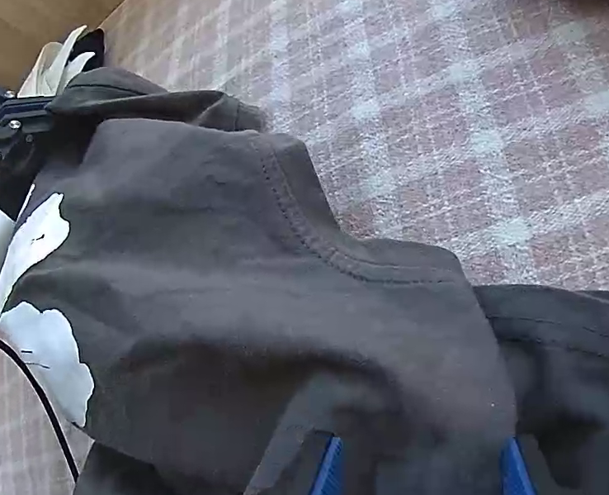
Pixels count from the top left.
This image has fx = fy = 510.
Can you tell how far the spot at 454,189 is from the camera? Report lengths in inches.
8.4 in

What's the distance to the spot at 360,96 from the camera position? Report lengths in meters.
0.263 m

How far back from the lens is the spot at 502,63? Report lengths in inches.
8.6 in

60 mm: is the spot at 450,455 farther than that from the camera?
Yep

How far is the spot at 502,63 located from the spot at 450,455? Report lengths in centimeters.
18.0 cm

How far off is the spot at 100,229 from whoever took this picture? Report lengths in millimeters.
208 mm

